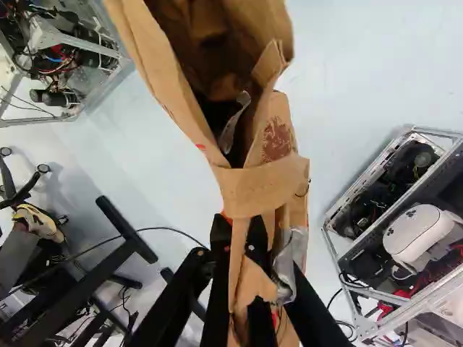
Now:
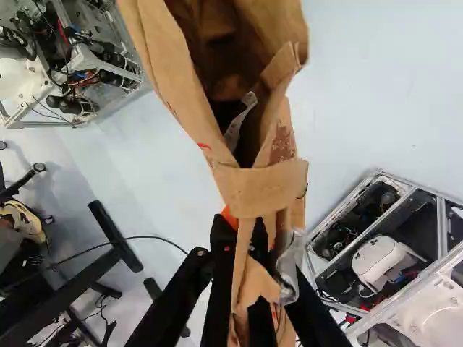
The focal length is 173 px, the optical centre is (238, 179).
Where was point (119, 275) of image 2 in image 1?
[135, 267]
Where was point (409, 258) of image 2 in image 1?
[458, 229]
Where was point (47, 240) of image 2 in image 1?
[65, 239]
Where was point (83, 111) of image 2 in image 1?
[69, 102]
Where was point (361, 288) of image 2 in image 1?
[396, 270]
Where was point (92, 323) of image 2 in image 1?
[120, 313]
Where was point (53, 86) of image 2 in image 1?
[21, 72]
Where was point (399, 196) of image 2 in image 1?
[438, 156]
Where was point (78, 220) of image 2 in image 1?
[90, 217]
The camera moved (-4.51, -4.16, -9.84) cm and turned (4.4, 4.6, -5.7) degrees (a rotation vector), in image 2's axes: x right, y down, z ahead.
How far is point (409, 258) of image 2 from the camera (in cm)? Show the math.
In image 1: (458, 229)
Lens distortion: too large to triangulate
Estimated depth ≈ 51.1 cm
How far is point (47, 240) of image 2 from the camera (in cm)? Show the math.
In image 1: (65, 239)
Lens distortion: too large to triangulate
Estimated depth ≈ 135.7 cm
